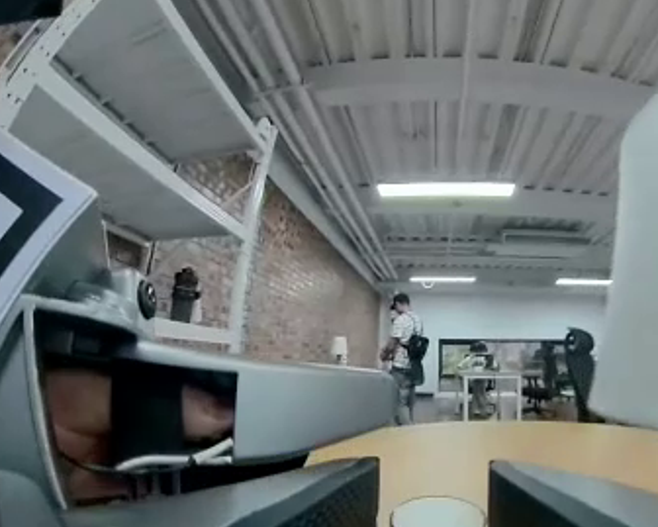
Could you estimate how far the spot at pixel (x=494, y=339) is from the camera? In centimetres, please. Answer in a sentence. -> The distance from the camera to the spot at pixel (x=494, y=339) is 428.8 cm.
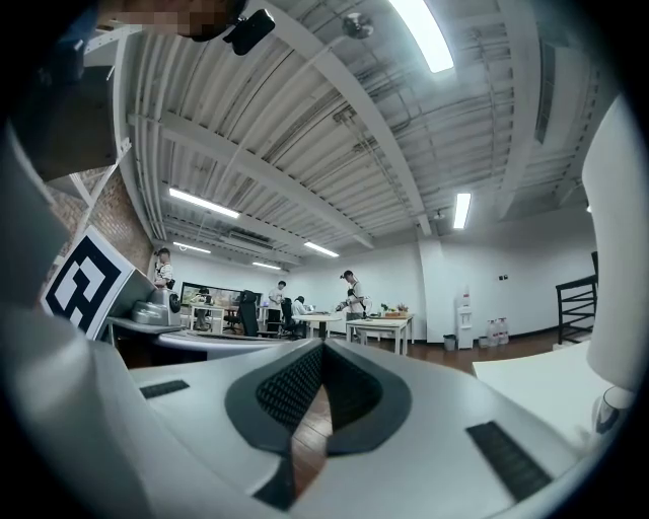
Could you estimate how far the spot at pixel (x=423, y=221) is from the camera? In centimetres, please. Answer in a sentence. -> The distance from the camera to the spot at pixel (x=423, y=221) is 274.6 cm.
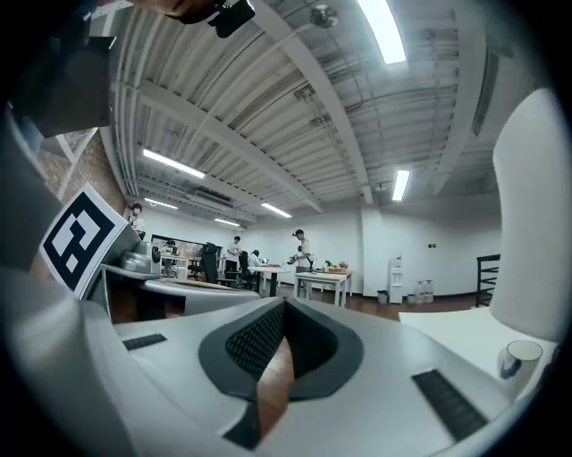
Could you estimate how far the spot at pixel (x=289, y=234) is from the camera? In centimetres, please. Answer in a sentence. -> The distance from the camera to the spot at pixel (x=289, y=234) is 498.6 cm.
